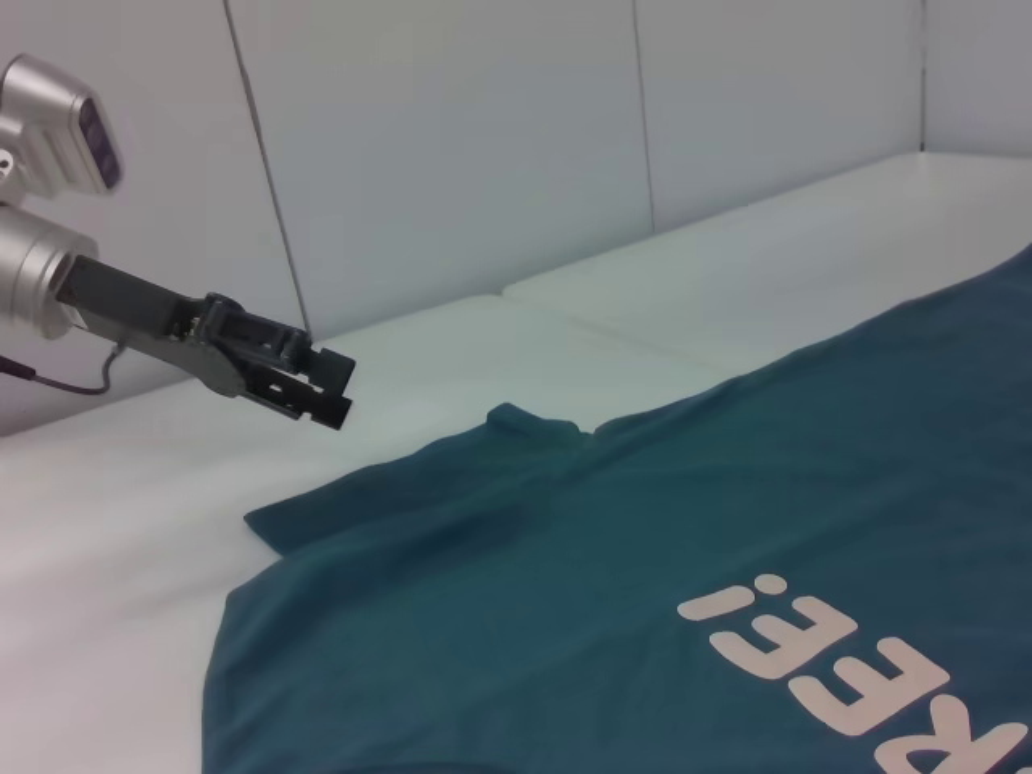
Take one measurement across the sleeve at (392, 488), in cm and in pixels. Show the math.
True span ≈ 19.2 cm
Endpoints: (264, 540), (561, 422)
Span in pixels = √((561 - 264)² + (540 - 422)²) = 320 px
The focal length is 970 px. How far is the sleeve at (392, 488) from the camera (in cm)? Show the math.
Depth = focal length · true span / span in pixels = 970 · 19.2 / 320 = 58.2 cm
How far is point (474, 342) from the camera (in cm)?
80.7
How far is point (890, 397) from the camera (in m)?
0.583
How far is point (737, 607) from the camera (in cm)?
42.1
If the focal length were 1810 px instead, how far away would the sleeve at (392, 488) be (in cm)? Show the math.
Depth = focal length · true span / span in pixels = 1810 · 19.2 / 320 = 108.6 cm
